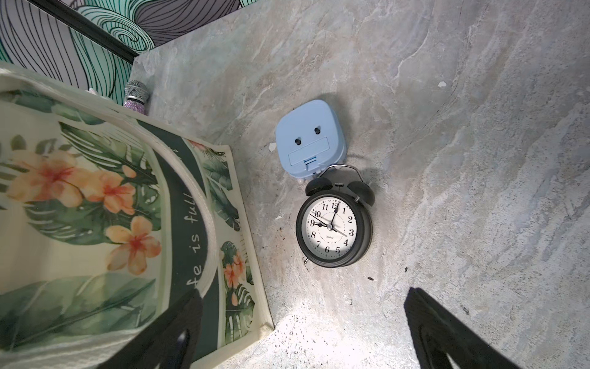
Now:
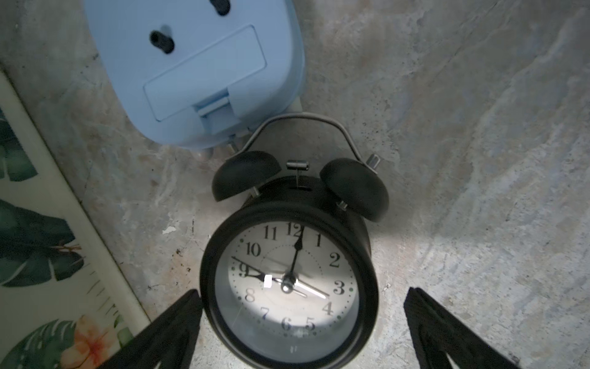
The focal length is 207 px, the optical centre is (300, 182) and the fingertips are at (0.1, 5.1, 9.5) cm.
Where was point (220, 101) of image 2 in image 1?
[312, 159]
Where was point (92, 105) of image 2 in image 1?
[259, 163]
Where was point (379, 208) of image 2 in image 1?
[371, 200]
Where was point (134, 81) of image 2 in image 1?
[286, 152]
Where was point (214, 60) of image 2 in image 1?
[312, 146]
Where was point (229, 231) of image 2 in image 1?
[309, 204]
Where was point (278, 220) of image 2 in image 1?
[329, 200]
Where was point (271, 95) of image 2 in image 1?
[330, 158]
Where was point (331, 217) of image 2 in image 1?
[351, 200]
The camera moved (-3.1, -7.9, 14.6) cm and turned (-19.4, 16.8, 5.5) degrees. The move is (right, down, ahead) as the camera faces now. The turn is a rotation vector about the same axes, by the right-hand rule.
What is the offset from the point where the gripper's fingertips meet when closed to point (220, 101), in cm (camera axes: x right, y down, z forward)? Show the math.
Match in image 1: (312, 159)
Lens distortion: small, but non-square pixels can throw off triangulation
Depth by eye ≈ 9.3 cm
Right of the camera ≈ -3.6 cm
Down from the camera ≈ -3.4 cm
Offset = (right, down, depth) - fingertips = (-3.6, -3.4, 9.3) - (0.1, 5.1, 9.5) = (-3.7, -8.5, -0.2) cm
Would the fingertips close on that exact spot? no
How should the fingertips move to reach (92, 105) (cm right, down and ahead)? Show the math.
Match in image 1: (259, 163)
Lens distortion: small
Corrected for the turn = (259, 163) rotated by (19.4, -16.8, -5.5) degrees = (175, 88)
Parallax in x = 175 - 92 = 83 px
Pixels from centre = 175 - 300 = -125 px
Depth = (focal length * move right - pixels from centre * move ahead) / parallax = (207 * (-3.1) - (-125) * 14.6) / 83 = (-641.7 - (-1825)) / 83 = 1183.3 / 83 = 14.3 cm
Right of the camera ≈ -14.5 cm
Down from the camera ≈ -4.9 cm
Offset = (right, down, depth) - fingertips = (-14.5, -4.9, 14.3) - (0.1, 5.1, 9.5) = (-14.6, -10.0, 4.8) cm
Would the fingertips close on that exact spot? no
